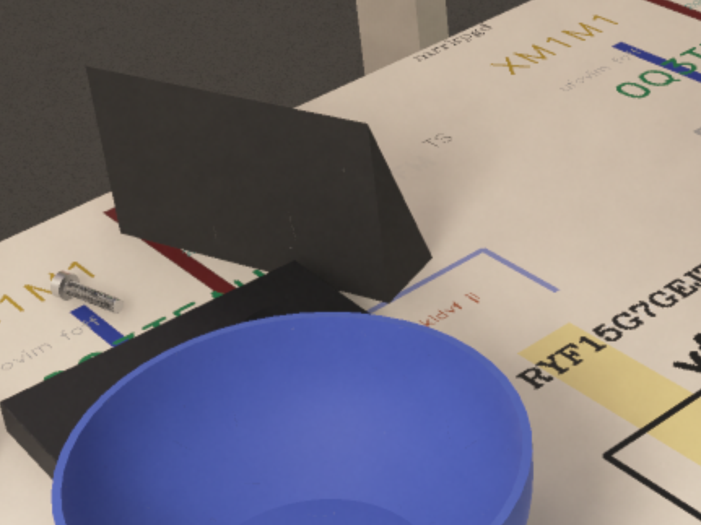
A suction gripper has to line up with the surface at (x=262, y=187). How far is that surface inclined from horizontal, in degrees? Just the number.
90
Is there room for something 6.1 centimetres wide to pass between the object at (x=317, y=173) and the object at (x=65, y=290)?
no
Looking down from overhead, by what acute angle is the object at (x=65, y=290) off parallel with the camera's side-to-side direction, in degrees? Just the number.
38
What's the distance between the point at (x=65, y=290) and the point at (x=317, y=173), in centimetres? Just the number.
11.9
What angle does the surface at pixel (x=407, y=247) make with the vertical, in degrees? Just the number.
0
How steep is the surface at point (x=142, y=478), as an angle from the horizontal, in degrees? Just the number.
60
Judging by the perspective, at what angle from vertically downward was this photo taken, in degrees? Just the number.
57
